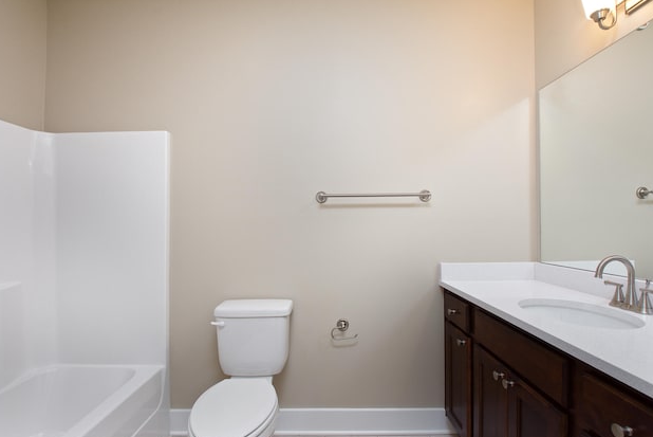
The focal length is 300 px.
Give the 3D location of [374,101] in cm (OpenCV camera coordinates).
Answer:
(28, -68, 172)

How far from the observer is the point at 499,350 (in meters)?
1.14

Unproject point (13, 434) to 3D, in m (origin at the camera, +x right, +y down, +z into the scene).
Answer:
(-1.48, 1.02, 1.38)

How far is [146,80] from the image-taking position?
1728mm

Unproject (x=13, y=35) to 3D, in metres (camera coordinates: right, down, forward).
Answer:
(-1.68, -0.98, 1.59)

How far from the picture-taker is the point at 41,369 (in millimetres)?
1589

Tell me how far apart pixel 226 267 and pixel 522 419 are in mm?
1485

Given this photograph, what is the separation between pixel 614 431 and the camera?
2.21 feet

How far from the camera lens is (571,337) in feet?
2.72

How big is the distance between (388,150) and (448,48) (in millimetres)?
680

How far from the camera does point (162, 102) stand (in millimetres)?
1725

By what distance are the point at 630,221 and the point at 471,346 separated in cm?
83

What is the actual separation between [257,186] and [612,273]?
5.75ft

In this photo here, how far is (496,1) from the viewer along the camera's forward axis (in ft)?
5.62

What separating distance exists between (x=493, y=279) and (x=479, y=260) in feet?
0.42

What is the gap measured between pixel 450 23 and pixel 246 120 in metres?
1.30

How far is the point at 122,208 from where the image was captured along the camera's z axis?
5.55 feet

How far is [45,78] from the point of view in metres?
1.74
